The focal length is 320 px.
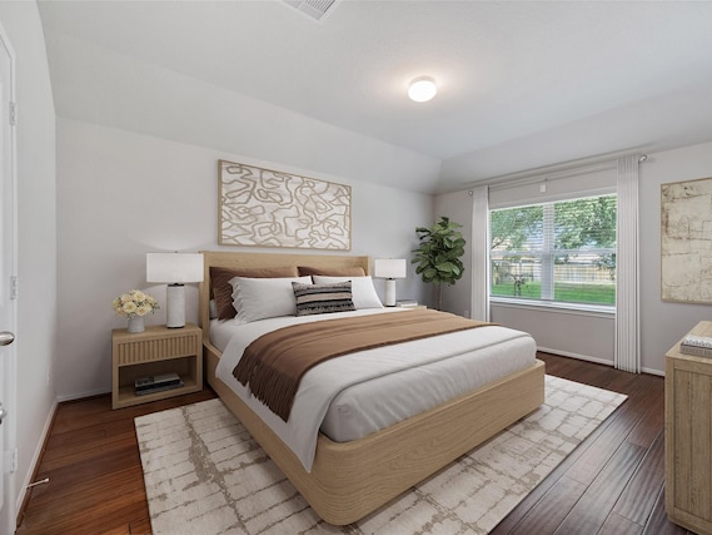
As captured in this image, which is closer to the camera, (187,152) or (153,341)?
(153,341)

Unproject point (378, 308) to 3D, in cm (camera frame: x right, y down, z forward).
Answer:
(24, 43, 337)

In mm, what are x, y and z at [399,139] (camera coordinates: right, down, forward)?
(539, -1550, 3910)

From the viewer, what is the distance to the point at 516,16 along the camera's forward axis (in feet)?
6.31

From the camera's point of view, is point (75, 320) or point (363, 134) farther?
point (363, 134)

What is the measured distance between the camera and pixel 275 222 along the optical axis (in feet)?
12.1

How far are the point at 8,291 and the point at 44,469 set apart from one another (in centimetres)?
120

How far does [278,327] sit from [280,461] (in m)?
0.90

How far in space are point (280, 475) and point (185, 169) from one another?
279cm

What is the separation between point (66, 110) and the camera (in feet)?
8.57

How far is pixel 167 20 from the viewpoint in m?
2.07

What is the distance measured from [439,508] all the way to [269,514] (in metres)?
0.77

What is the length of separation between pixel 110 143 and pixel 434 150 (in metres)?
3.52

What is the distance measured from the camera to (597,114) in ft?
10.1

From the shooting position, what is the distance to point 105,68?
8.11 feet

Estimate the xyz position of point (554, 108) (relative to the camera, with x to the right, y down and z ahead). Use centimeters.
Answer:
(188, -150, 299)

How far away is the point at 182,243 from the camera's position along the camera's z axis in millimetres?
3150

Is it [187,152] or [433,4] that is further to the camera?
[187,152]

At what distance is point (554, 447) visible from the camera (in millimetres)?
1942

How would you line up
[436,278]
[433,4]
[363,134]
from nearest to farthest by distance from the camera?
[433,4] → [363,134] → [436,278]

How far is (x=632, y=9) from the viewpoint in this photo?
1.84m

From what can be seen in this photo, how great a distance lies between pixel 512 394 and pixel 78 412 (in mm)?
3124

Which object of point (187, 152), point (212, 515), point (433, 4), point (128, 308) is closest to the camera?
point (212, 515)
